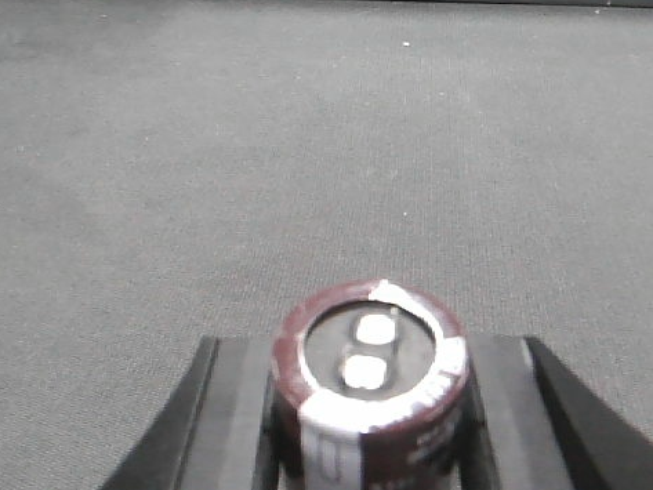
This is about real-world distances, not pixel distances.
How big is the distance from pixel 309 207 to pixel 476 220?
10.9cm

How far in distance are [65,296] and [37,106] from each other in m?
0.24

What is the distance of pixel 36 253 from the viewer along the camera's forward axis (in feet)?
1.36

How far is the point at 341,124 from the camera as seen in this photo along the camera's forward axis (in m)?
0.53

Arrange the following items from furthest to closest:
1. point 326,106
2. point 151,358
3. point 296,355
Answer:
point 326,106
point 151,358
point 296,355

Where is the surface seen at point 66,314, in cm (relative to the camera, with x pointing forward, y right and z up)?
(37.5, -13.7, -3.6)

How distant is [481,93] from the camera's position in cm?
56.7

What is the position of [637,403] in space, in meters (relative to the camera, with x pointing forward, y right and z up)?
(0.318, 0.145, -0.074)

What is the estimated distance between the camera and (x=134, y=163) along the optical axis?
1.606 ft

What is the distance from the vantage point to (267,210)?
1.458 ft

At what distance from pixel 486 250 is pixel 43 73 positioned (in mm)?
420

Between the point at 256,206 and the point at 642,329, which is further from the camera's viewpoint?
the point at 256,206

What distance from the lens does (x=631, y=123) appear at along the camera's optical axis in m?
0.52

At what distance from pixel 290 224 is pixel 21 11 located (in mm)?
459

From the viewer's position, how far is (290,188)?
463 mm

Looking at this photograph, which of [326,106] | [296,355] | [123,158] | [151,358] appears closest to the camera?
[296,355]

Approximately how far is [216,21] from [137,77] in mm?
135

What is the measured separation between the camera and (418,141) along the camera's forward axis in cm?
50.8

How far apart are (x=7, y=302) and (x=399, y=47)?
1.355ft

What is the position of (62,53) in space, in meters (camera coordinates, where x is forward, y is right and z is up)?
(0.632, -0.240, 0.176)

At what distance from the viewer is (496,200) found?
447 mm

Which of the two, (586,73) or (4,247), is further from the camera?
(586,73)

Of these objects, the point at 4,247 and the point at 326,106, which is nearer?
the point at 4,247
